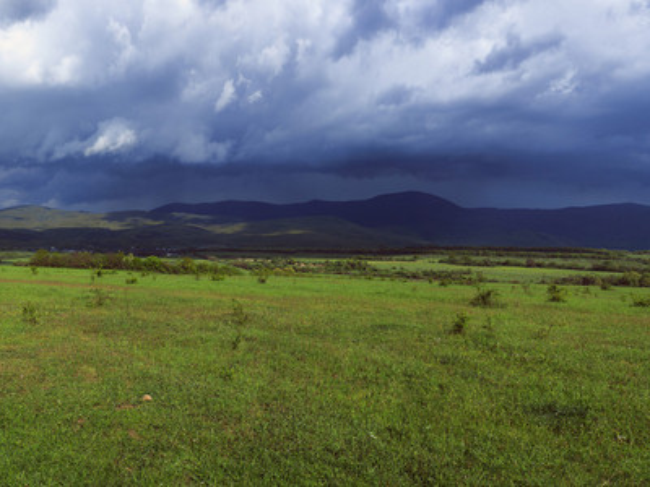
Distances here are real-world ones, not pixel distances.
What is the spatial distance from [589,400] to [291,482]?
8.78 m

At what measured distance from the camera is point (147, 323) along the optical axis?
20308 millimetres

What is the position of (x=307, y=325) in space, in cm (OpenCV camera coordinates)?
(-98, 421, 2153)

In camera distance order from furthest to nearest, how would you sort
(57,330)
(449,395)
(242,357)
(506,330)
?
(506,330) → (57,330) → (242,357) → (449,395)

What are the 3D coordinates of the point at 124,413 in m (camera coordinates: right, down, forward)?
(-4.87, 4.13, 9.68)

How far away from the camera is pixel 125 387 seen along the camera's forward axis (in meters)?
11.4

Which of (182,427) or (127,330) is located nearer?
(182,427)

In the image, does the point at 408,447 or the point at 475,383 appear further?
the point at 475,383

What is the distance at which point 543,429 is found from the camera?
10.3 m

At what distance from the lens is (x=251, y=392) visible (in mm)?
11582

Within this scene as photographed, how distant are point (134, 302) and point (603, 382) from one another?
2527 cm

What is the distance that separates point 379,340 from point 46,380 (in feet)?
42.1

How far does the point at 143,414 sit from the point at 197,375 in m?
3.13

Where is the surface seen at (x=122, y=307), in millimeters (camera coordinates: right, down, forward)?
(-12790, 4092, 25188)

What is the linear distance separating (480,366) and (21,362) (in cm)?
1538

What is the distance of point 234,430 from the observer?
9272 mm

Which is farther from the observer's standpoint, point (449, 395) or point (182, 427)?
point (449, 395)

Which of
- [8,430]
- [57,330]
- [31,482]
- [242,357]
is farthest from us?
[57,330]

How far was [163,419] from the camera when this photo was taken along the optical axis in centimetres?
951

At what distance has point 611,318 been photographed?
27.8 m

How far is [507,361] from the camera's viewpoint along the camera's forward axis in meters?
16.0

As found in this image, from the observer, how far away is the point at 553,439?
982cm

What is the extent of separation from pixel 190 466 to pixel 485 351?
1286cm
